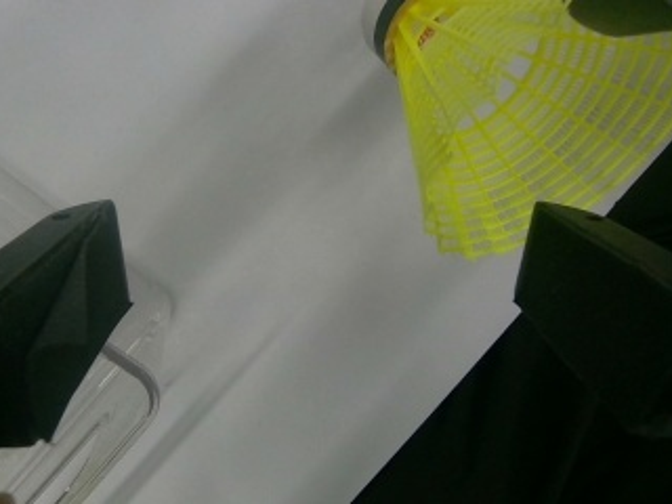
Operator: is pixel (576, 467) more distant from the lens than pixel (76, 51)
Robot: Yes
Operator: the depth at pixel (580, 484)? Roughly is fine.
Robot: 27 centimeters
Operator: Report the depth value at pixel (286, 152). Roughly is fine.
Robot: 18 centimeters
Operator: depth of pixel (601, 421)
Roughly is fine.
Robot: 26 centimeters
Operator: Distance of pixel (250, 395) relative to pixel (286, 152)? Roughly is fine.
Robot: 11 centimeters
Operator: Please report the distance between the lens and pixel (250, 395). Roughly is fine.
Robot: 20 centimeters
